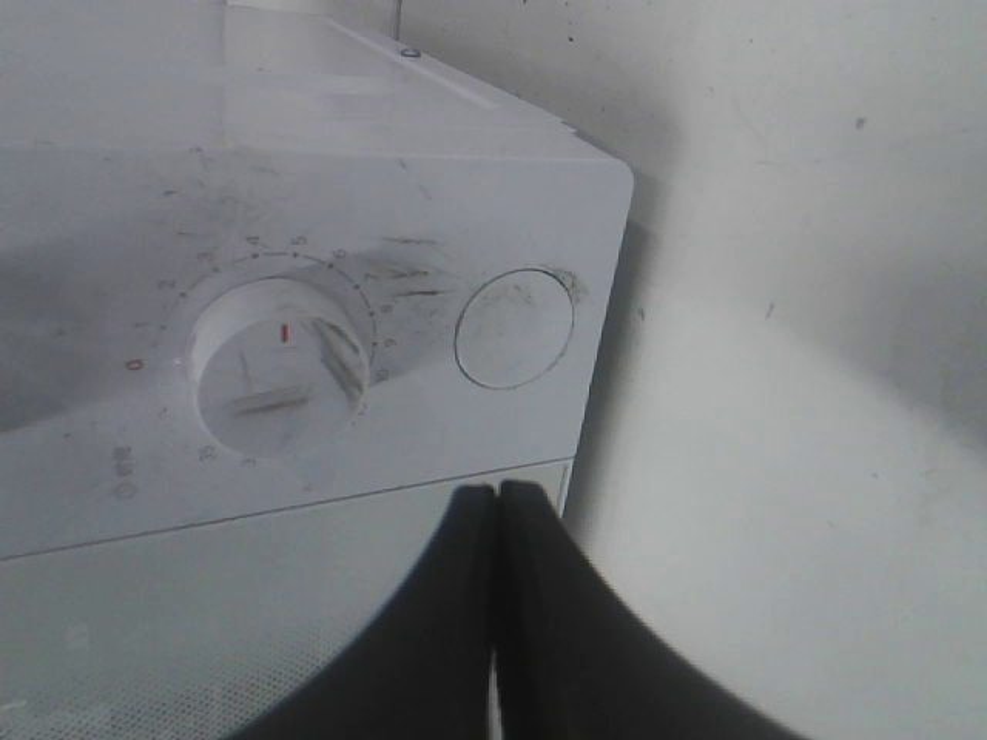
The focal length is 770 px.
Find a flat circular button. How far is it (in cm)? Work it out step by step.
Pixel: (515, 330)
Endpoints: (468, 376), (560, 284)
Size in pixels = √((560 - 468)² + (376 - 284)²) = 130 px
Physical size ≈ 3.5 cm
Depth = focal length · physical size / size in pixels = 770 · 3.5 / 130 = 20.7 cm
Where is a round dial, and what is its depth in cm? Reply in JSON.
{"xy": [278, 363], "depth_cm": 16.1}
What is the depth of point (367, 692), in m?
0.066
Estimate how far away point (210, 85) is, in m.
0.208
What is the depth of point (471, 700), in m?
0.064
